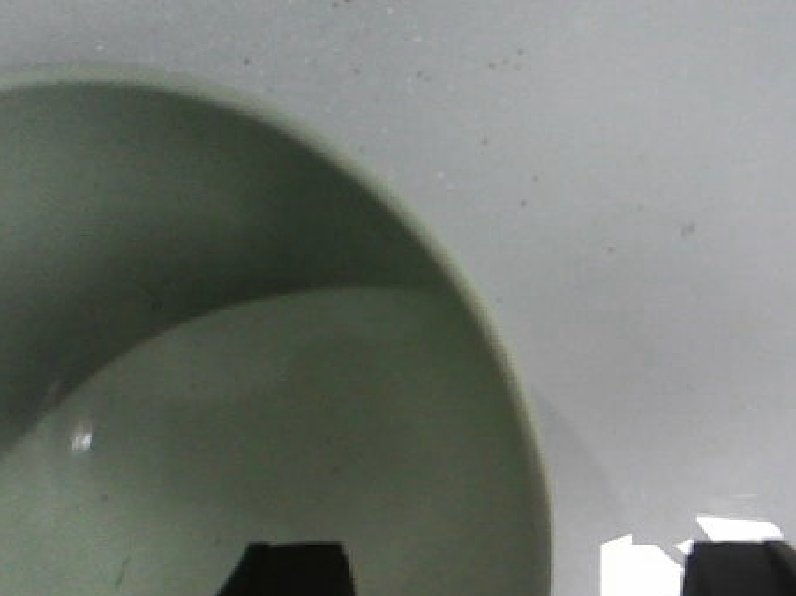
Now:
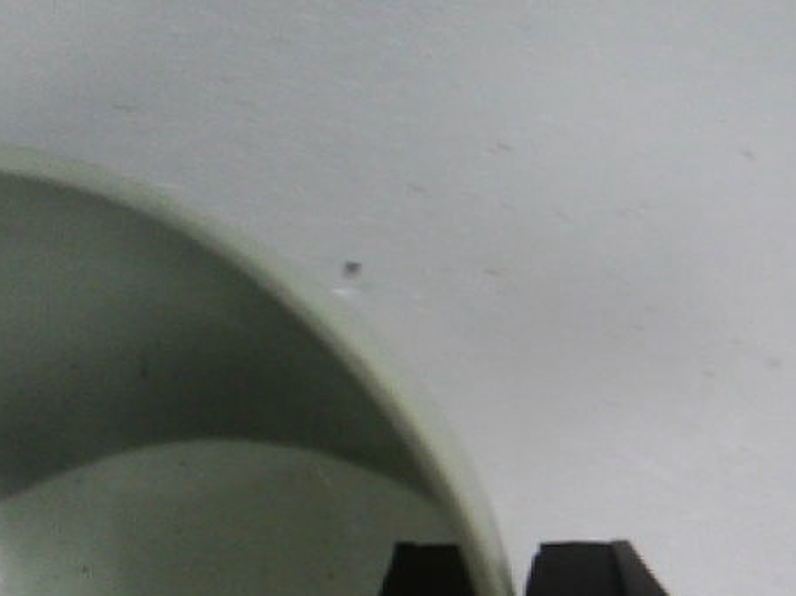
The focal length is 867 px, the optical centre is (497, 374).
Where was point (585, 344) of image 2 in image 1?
[462, 238]
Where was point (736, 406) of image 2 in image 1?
[646, 293]
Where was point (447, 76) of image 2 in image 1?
out of view
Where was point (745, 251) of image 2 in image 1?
[639, 107]
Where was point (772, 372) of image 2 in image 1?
[683, 249]
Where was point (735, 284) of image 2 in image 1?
[630, 149]
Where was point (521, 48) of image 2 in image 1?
out of view
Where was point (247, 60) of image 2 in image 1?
out of view
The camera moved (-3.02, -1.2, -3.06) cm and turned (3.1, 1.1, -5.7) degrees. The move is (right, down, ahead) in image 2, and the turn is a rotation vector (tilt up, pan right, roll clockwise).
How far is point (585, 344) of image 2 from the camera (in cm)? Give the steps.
In image 1: (462, 238)
Lens distortion: small
With the camera's turn undone = (462, 238) rotated by (-3.1, -1.1, 5.7) degrees = (457, 282)
Disparity in x = 457 − 585 = -128 px
Pixels from centre = 457 − 497 = -40 px
Depth = (focal length × move right − pixels from centre × move ahead) / disparity = (867 × (-3.02) − (-40) × (-3.06)) / (-128) = (-2618.34 − 122.4) / (-128) = -2740.74 / (-128) = 21.4 cm
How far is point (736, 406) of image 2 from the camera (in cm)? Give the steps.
In image 1: (646, 293)
Lens distortion: small
With the camera's turn undone = (646, 293) rotated by (-3.1, -1.1, 5.7) degrees = (633, 354)
Disparity in x = 633 − 736 = -103 px
Pixels from centre = 633 − 497 = 136 px
Depth = (focal length × move right − pixels from centre × move ahead) / disparity = (867 × (-3.02) − 136 × (-3.06)) / (-103) = (-2618.34 − (-416.16)) / (-103) = -2202.18 / (-103) = 21.4 cm
